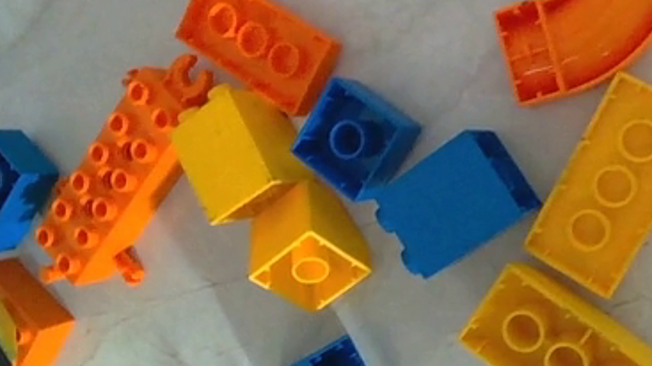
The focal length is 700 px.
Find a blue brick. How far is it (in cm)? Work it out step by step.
Pixel: (468, 190)
Opposite edges: (399, 237), (513, 161)
Apparent size = sqrt((513 - 399)^2 + (237 - 161)^2) = 137 px
True size ≈ 4.6 cm
Depth = focal length * true size / apparent size = 700 * 4.6 / 137 = 23.5 cm
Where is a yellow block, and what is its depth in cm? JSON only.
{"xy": [636, 150], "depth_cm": 21.5}
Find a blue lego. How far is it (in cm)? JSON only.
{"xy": [6, 182], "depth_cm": 30.6}
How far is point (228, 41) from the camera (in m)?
0.273
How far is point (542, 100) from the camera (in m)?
0.217
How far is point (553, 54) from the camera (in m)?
0.215
